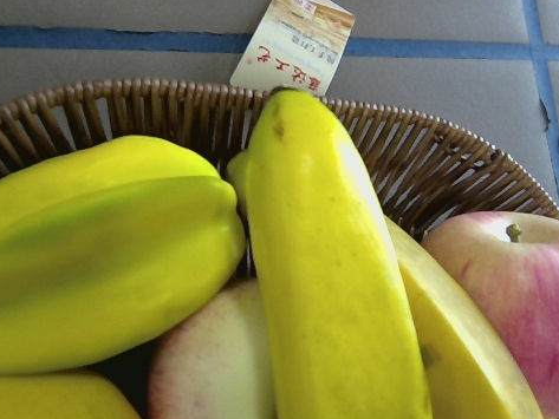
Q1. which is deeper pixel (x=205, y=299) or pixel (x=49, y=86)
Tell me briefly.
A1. Given pixel (x=205, y=299) and pixel (x=49, y=86), the farther one from the lens is pixel (x=49, y=86).

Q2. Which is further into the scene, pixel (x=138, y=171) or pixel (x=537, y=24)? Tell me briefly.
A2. Of the two, pixel (x=138, y=171) and pixel (x=537, y=24), the farther is pixel (x=537, y=24).

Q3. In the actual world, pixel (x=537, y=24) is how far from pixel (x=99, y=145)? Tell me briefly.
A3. A straight line from pixel (x=537, y=24) to pixel (x=99, y=145) would be 0.270 m long.

